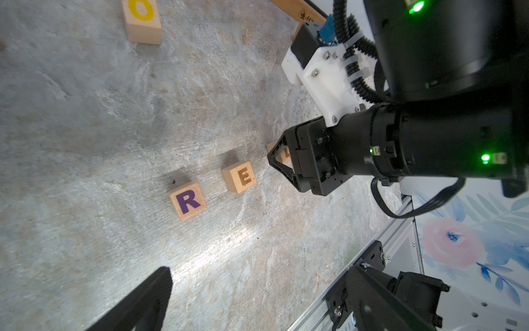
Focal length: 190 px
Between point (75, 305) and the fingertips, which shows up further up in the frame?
The fingertips are further up in the frame.

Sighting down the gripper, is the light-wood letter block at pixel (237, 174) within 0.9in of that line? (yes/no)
No.

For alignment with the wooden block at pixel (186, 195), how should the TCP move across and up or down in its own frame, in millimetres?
Move the gripper 77mm to the left and 22mm down.

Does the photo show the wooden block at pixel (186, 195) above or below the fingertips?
The wooden block at pixel (186, 195) appears above the fingertips in the photo.

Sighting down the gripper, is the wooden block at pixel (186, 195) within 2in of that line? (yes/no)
No.

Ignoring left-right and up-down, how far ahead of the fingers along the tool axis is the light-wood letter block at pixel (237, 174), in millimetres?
About 135mm.

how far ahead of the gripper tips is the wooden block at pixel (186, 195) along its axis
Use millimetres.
The wooden block at pixel (186, 195): 98mm.

